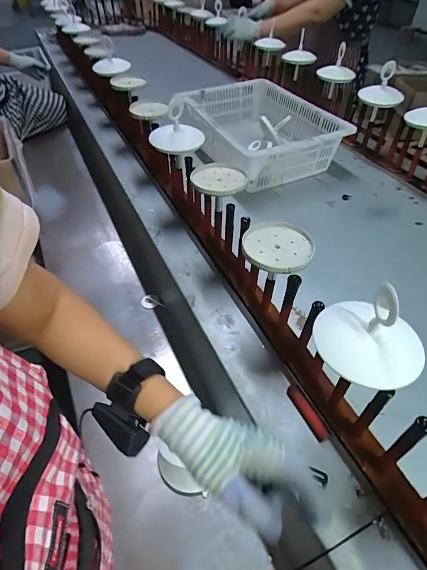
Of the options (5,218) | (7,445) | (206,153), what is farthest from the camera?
(206,153)

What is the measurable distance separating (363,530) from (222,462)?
0.28 metres

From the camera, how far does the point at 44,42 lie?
6.235ft

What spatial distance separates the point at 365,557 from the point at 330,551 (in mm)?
42

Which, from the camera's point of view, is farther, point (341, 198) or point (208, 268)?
point (341, 198)

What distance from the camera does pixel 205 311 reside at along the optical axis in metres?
0.69

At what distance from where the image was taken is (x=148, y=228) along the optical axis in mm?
859

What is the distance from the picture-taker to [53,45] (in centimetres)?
186.6

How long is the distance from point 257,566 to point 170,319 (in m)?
0.53

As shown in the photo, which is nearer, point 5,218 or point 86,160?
point 5,218

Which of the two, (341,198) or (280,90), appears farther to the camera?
(280,90)

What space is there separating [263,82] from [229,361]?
0.98 meters

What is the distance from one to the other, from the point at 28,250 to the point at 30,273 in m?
0.07

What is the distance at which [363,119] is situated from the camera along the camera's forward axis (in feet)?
3.52

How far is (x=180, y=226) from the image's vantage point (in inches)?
33.71

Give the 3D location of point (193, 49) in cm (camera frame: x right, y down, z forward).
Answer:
(-9.6, -115.8, 172.1)

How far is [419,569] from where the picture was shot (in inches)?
16.47

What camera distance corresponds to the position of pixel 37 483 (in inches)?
11.27

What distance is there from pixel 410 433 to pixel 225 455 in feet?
0.76

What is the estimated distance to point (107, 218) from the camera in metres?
1.19

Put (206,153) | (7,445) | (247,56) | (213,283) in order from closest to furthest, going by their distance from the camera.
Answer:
(7,445) < (213,283) < (206,153) < (247,56)

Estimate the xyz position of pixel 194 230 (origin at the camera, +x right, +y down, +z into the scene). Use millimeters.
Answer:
(-46, -131, 842)

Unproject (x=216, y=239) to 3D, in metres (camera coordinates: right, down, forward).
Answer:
(0.007, -0.107, 0.823)
